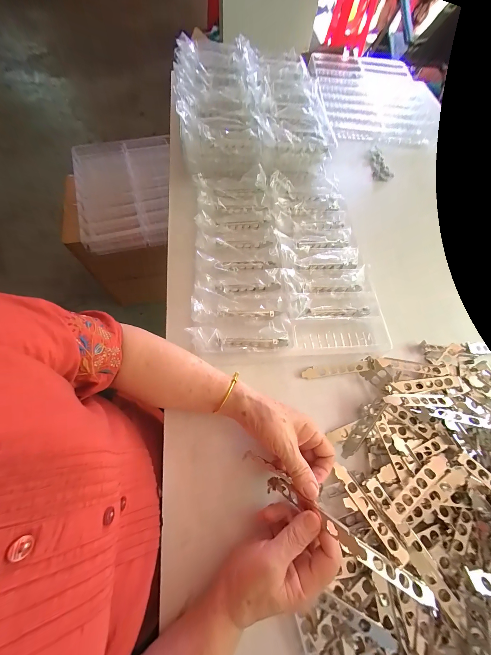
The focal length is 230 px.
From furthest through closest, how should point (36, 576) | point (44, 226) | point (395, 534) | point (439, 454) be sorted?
1. point (44, 226)
2. point (439, 454)
3. point (395, 534)
4. point (36, 576)

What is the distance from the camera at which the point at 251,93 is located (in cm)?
50.6

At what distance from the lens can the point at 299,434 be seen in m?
0.286

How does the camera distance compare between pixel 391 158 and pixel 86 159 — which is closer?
pixel 391 158

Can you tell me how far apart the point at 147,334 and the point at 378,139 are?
2.633 feet

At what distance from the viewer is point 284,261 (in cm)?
44.8

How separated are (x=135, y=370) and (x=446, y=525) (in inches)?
18.00

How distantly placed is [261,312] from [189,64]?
0.591 meters

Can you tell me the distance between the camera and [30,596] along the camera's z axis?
0.463ft

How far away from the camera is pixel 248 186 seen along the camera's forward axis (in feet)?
1.667

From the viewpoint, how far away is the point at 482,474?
312 millimetres

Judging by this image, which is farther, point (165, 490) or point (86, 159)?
point (86, 159)

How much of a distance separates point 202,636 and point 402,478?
299 mm

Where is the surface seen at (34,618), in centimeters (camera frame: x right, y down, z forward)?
(-12.9, 17.8, 13.9)

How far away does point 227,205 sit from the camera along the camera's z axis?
49.6cm

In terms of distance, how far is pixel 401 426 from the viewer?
0.354 metres

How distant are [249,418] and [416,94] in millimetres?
1142

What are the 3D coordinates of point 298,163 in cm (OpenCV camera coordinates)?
(11.9, -37.1, 51.2)

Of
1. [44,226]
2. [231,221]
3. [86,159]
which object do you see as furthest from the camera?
[44,226]

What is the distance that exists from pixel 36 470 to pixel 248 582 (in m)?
0.226

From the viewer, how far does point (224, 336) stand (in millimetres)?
375

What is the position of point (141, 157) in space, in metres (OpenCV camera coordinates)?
(-0.352, -0.574, 0.765)

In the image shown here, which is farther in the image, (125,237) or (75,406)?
(125,237)
